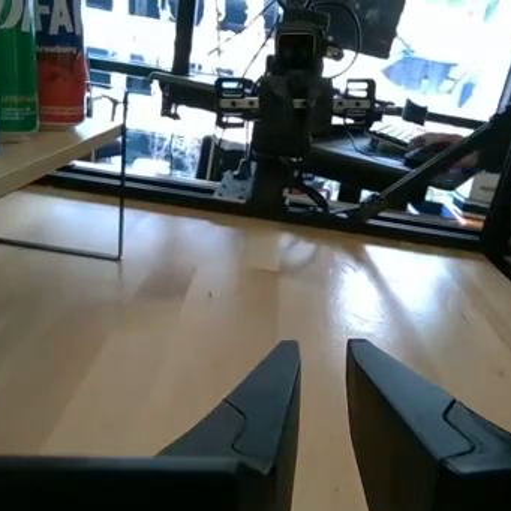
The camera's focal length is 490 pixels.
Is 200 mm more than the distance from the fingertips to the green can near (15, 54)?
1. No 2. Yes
1
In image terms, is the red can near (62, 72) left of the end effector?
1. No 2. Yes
2
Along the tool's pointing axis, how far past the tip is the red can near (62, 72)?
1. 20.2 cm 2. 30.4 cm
2
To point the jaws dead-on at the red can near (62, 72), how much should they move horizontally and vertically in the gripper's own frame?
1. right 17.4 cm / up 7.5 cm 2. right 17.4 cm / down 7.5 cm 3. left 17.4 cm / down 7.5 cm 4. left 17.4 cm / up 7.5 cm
4
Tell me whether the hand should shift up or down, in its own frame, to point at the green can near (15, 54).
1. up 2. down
1
